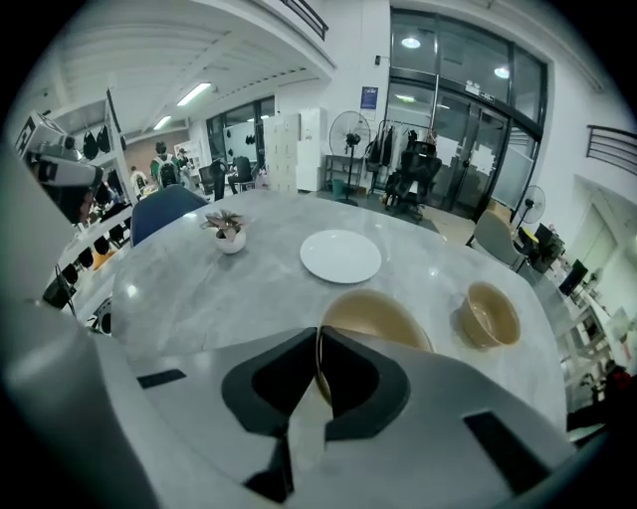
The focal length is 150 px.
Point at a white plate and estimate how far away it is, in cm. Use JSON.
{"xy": [340, 255], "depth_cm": 28.4}
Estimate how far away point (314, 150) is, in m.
2.53
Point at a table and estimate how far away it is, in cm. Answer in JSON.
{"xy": [198, 288], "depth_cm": 21.5}
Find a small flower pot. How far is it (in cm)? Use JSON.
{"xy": [229, 237], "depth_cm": 23.4}
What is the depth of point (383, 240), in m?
0.34
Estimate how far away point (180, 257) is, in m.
0.27
